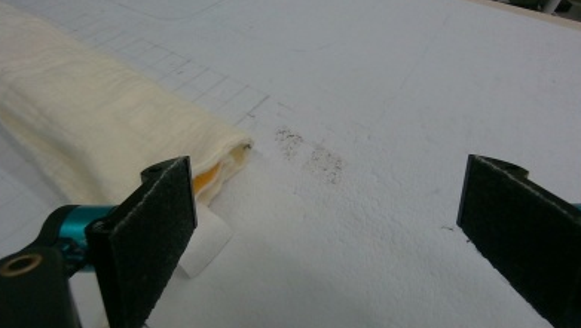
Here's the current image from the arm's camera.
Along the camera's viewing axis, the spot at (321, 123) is 0.213 meters out.
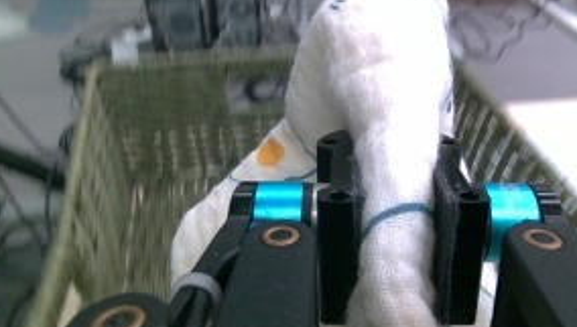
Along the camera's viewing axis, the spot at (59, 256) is 0.201 meters out.
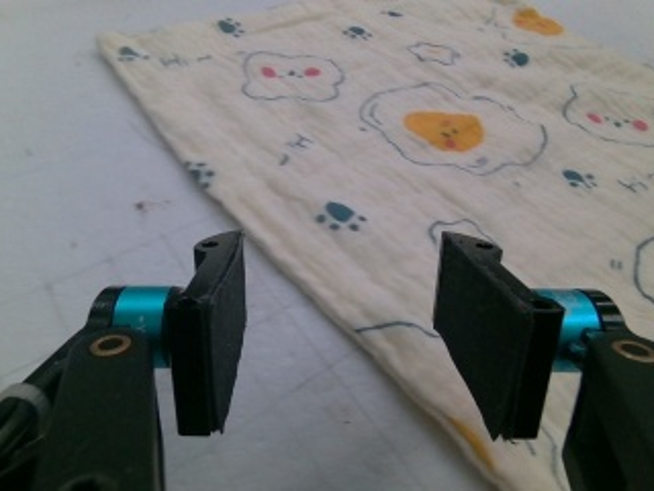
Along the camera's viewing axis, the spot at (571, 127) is 0.245 meters out.
